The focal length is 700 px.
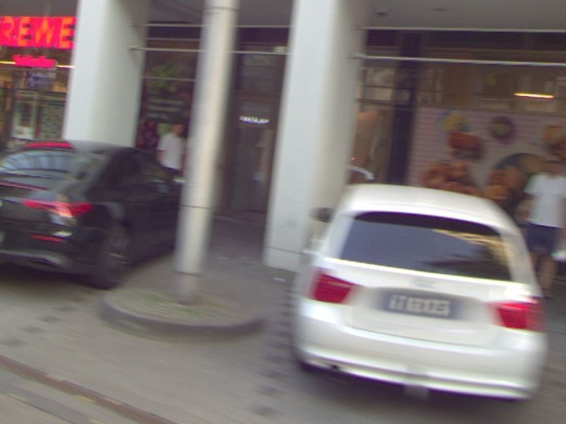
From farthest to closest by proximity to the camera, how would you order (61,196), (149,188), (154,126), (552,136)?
(154,126)
(552,136)
(149,188)
(61,196)

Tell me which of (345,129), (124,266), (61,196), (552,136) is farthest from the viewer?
(552,136)

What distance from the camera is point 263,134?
49.8ft

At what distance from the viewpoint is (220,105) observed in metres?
6.39

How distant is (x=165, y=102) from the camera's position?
1502 cm

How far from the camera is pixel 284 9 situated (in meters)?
11.7

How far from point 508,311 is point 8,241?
438cm

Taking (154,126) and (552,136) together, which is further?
(154,126)

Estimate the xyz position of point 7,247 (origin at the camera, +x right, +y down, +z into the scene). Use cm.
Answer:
(-253, 31, 643)

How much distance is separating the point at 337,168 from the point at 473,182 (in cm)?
326

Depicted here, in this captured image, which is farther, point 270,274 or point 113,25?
point 113,25

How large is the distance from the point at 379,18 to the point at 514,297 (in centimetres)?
791

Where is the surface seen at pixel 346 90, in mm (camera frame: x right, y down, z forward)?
(866, -1602, 9564)

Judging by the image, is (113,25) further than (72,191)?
Yes

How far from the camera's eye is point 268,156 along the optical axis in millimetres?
13657

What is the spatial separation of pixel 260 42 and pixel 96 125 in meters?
4.16

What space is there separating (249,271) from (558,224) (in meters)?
4.15

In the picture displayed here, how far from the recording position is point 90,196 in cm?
688

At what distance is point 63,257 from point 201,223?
4.30 feet

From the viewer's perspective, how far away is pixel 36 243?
6.46 metres

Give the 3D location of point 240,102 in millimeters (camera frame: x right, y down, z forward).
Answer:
(-879, -2122, 14065)

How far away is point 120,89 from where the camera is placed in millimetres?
11493

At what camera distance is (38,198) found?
6489 mm
